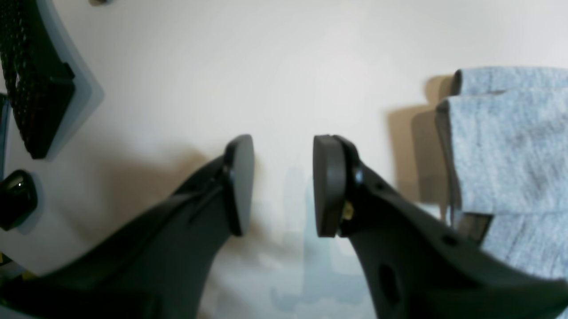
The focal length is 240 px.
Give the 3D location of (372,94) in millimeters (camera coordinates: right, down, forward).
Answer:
(58, -47, 167)

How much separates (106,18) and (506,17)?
35.3 centimetres

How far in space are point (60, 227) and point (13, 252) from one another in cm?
14.8

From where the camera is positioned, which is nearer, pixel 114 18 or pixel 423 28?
pixel 423 28

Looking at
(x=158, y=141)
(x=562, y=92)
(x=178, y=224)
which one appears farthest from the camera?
(x=158, y=141)

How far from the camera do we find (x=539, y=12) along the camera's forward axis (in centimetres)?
13.0

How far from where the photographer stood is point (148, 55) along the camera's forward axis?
0.779 feet

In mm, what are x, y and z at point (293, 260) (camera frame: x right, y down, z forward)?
(4, 80, 195)

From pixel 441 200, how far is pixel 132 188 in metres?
0.279

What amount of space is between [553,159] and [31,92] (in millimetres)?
454

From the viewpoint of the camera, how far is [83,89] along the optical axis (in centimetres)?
27.2

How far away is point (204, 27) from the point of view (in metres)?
0.214

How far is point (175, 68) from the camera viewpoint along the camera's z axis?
0.226 metres

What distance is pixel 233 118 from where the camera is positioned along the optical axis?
20.6cm

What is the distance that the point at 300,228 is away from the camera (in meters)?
0.191

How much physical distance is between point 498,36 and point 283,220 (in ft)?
0.604

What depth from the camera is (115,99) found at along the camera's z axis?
255 mm

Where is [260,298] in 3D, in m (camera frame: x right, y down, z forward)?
(-0.024, 0.119, 0.209)

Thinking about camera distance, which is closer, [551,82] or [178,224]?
[178,224]

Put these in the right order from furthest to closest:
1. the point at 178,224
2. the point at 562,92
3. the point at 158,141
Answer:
the point at 158,141 → the point at 562,92 → the point at 178,224

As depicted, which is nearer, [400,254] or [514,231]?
[400,254]

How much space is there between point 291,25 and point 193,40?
95 mm

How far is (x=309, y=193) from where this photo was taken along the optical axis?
0.186 m
